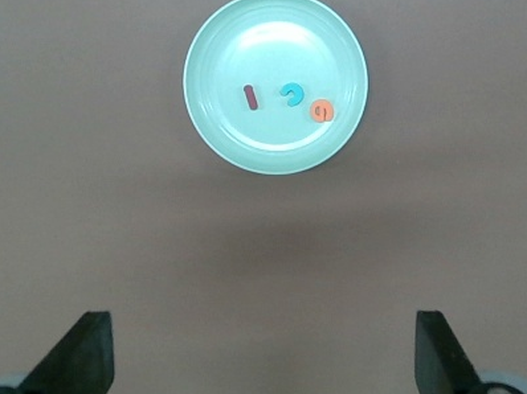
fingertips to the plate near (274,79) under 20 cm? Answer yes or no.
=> No.
